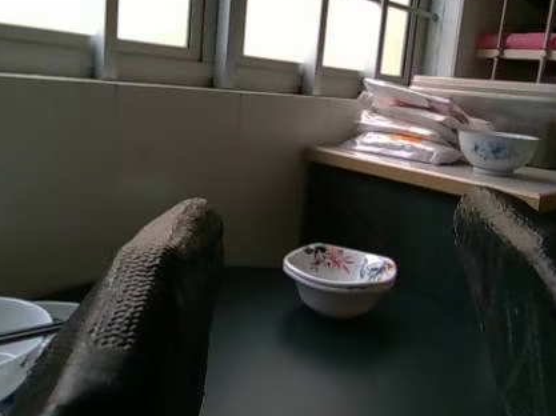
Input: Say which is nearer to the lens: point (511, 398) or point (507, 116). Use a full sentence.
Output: Point (511, 398) and point (507, 116) differ in depth, and the closer of them is point (511, 398).
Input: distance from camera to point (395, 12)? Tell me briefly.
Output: The depth of point (395, 12) is 115.4 centimeters.
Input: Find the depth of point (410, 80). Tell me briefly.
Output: The depth at point (410, 80) is 124.8 centimeters.
